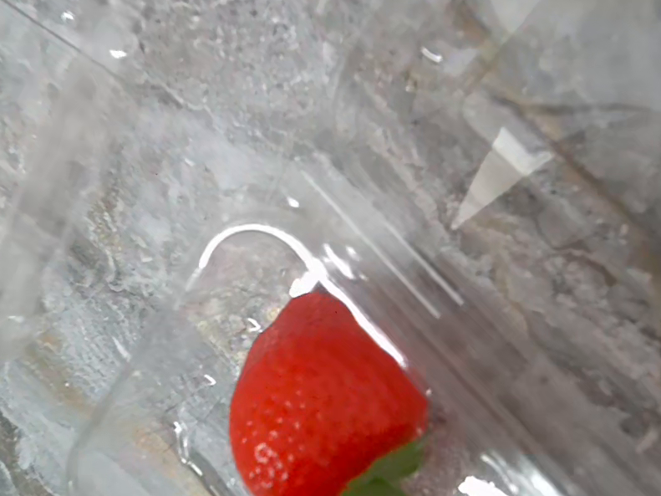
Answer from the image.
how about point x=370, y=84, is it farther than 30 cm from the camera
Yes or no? no
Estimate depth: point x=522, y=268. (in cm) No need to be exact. I'd say 11 cm.
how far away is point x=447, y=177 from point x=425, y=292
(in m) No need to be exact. My estimate is 0.02 m.
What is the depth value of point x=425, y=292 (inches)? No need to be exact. Estimated at 5 in.
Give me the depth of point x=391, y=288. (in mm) Somewhere near 124 mm.
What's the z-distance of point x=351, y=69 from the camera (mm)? 121 mm from the camera.
